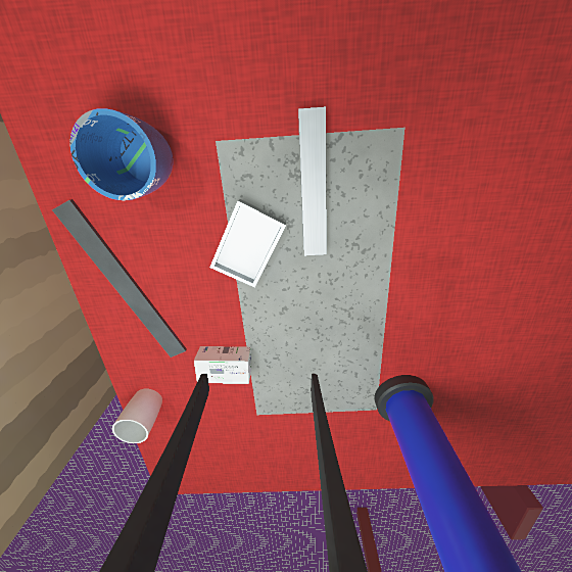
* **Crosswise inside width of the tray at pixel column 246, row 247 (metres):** 0.054
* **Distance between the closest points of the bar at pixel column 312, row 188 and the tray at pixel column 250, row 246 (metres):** 0.020
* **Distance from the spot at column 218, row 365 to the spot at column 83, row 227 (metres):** 0.247
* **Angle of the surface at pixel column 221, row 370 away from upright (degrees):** 90
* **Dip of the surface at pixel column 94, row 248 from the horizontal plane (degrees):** 0
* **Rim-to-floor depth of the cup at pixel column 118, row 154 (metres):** 0.063
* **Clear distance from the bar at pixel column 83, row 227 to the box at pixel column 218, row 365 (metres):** 0.022
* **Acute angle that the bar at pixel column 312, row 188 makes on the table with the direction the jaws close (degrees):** 86
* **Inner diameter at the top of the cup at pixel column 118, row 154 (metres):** 0.067
